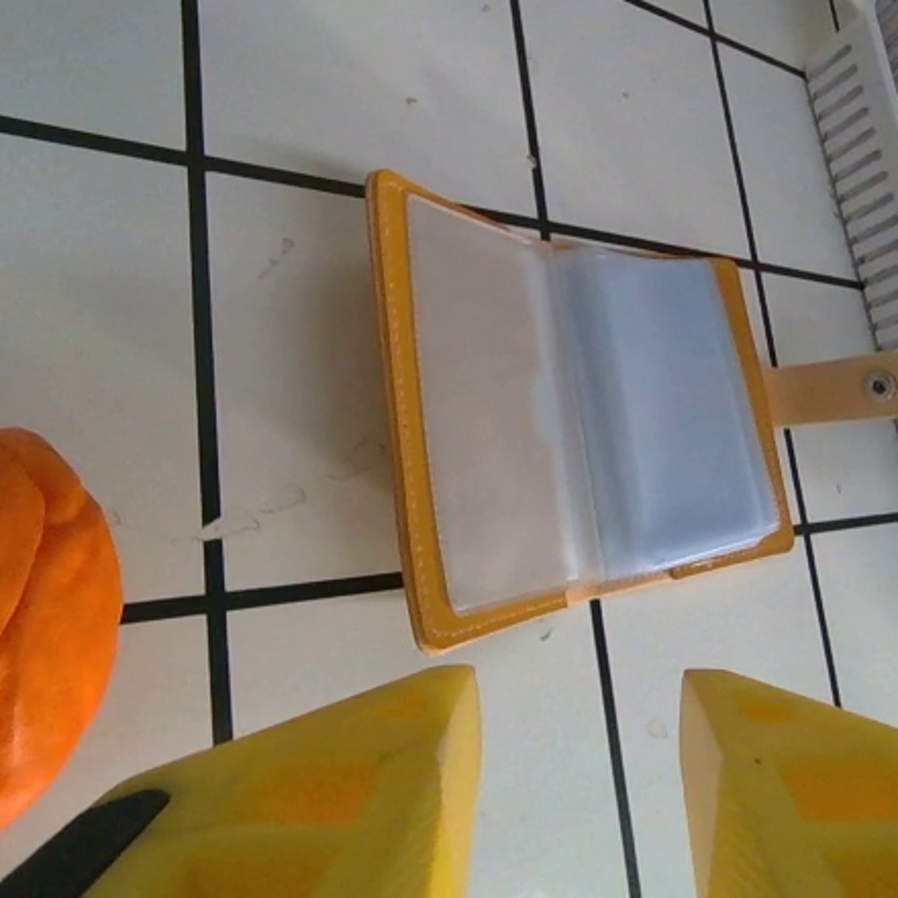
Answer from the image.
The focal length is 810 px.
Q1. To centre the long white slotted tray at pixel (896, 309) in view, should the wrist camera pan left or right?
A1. right

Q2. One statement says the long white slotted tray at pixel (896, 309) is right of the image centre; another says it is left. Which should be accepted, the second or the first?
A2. the first

